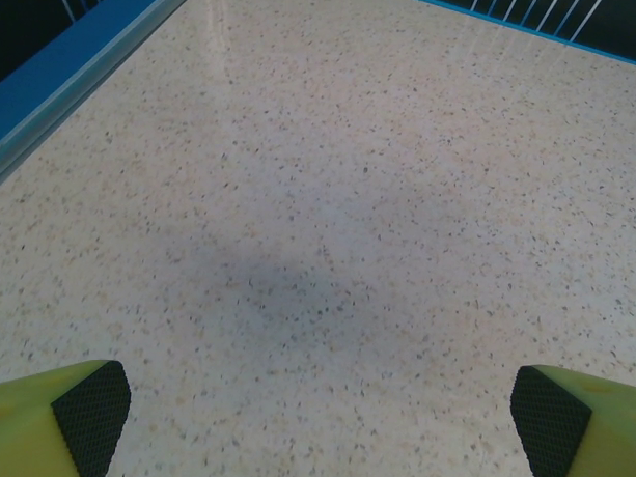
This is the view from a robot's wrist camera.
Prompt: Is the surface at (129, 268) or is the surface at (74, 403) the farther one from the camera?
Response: surface at (129, 268)

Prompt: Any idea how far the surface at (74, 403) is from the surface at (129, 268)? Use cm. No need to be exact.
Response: 18

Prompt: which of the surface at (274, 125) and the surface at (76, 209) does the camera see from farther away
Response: surface at (274, 125)

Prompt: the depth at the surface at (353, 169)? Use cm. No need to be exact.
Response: 30

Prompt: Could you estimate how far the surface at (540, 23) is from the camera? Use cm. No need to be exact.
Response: 43

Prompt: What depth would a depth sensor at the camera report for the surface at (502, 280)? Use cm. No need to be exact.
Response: 26

